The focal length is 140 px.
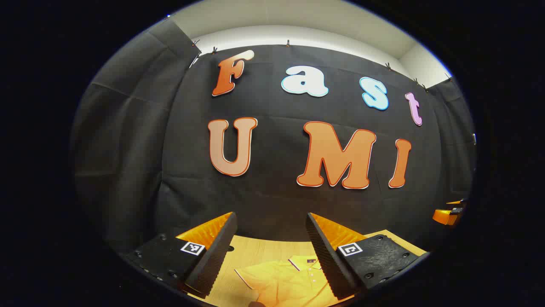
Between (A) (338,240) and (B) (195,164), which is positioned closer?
(A) (338,240)

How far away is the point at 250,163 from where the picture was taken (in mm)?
642

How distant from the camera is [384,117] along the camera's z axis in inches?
19.80

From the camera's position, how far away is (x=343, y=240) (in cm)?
7.9

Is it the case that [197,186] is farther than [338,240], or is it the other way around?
[197,186]

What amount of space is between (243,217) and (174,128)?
69.3cm

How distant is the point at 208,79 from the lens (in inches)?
27.90

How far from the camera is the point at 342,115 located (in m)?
0.557

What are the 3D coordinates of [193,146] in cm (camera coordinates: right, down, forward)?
(-43.9, -6.4, 67.0)

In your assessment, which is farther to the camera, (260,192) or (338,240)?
(260,192)

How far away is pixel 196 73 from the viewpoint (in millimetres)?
675

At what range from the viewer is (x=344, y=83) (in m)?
0.552

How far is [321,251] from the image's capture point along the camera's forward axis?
81 mm

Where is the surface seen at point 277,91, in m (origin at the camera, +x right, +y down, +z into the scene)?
(0.027, -0.369, 0.614)

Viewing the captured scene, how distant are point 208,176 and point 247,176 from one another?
234mm

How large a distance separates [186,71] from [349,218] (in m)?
1.471

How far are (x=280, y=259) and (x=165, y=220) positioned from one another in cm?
68.3

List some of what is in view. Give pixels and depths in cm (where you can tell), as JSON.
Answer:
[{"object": "wooden table", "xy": [255, 251], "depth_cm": 48.6}, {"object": "yellow polo shirt", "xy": [284, 281]}]
